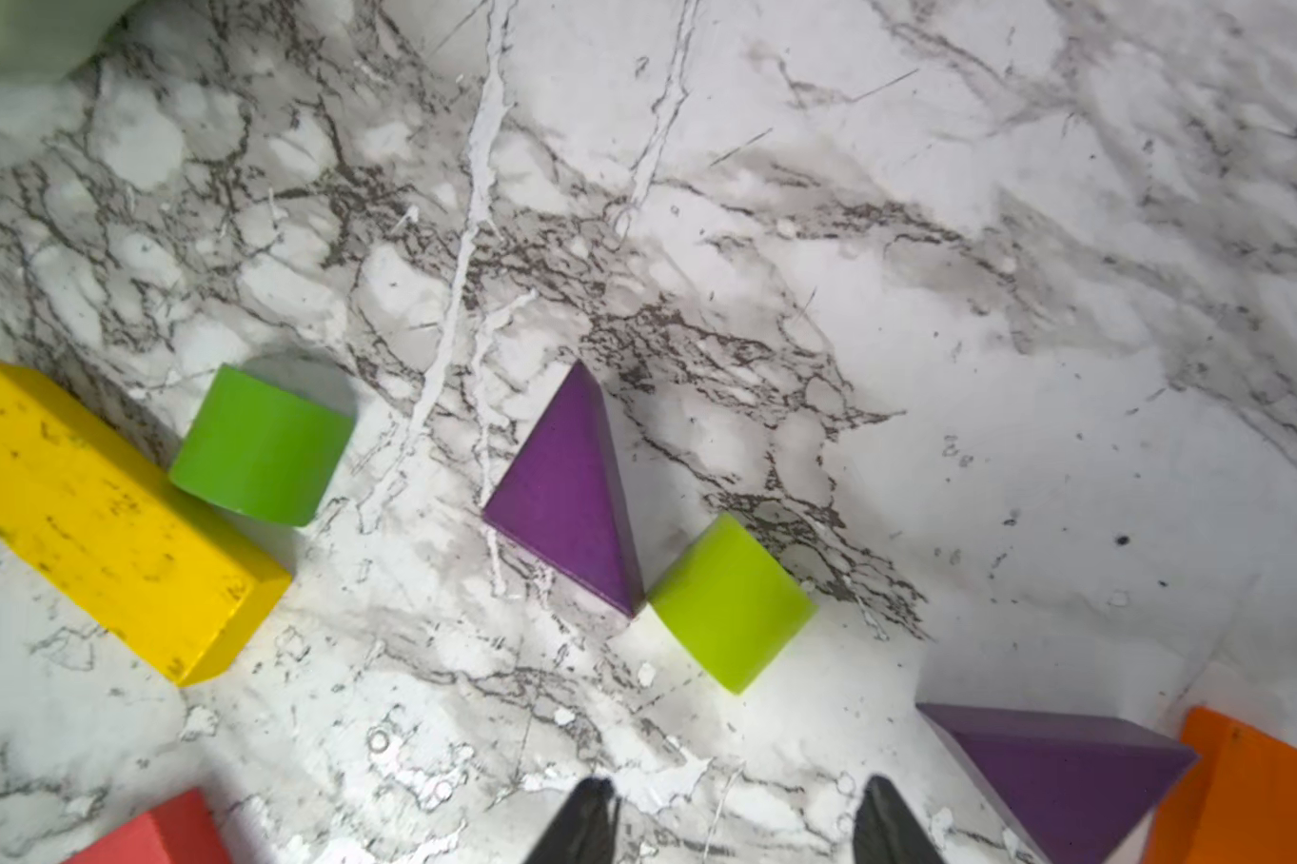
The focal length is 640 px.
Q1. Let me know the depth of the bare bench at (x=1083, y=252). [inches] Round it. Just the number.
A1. 7

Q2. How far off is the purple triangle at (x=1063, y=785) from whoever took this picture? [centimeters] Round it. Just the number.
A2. 14

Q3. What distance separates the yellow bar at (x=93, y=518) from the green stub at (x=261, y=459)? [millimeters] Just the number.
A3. 41

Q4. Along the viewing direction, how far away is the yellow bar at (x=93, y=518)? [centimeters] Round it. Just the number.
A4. 16

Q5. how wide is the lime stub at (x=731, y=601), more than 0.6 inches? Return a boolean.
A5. True

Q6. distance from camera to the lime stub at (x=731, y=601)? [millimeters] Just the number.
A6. 157

